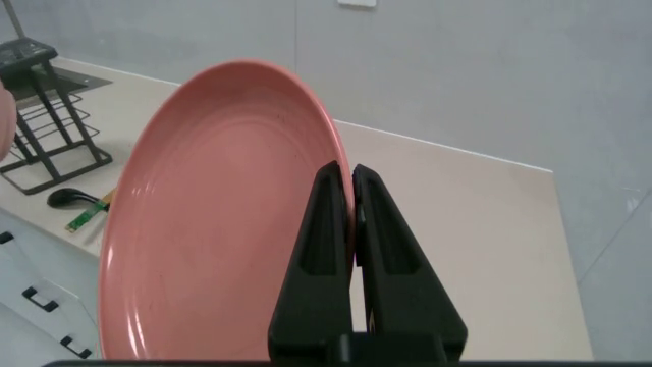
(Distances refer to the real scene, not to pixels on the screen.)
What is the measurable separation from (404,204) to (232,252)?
46.3 cm

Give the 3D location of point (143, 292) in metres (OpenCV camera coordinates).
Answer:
(-0.096, 0.058, 0.178)

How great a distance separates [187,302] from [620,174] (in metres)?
0.810

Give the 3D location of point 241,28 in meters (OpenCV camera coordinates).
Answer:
(-0.210, -0.402, 0.865)

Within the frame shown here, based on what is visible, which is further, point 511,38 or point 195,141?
point 511,38

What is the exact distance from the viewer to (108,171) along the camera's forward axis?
63.2cm

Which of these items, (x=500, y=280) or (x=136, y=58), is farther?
(x=136, y=58)

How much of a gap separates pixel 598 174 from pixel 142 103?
3.546ft

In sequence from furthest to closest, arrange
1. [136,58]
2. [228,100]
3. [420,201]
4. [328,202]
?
1. [136,58]
2. [420,201]
3. [228,100]
4. [328,202]

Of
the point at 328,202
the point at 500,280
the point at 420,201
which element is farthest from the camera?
the point at 420,201

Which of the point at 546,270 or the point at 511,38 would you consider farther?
the point at 511,38

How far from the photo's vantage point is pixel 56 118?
640 mm

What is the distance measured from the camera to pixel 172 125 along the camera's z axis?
0.175m

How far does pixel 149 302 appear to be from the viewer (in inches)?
6.92

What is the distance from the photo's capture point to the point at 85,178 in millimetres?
611

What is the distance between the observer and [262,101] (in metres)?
0.154

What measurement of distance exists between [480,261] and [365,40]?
51.6 cm

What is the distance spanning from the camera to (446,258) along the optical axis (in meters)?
0.483

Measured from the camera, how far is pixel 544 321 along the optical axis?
40.5 cm

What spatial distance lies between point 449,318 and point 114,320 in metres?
0.174

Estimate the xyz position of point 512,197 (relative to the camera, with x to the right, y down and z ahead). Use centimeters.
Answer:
(35.0, 2.5, 61.4)

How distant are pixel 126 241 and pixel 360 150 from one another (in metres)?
0.584

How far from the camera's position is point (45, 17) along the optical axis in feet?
4.007
